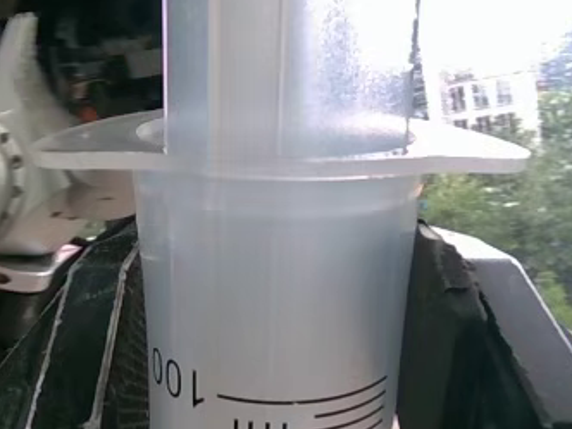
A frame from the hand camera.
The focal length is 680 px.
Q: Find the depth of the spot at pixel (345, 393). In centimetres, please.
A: About 8.0 centimetres.
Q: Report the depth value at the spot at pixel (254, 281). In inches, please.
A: About 2.9 inches.
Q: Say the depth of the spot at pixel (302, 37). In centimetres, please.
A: About 6.9 centimetres.
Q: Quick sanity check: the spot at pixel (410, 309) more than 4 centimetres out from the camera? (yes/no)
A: Yes.
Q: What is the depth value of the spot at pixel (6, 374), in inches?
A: About 2.6 inches.
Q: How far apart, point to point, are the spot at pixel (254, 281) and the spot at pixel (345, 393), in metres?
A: About 0.018 metres.
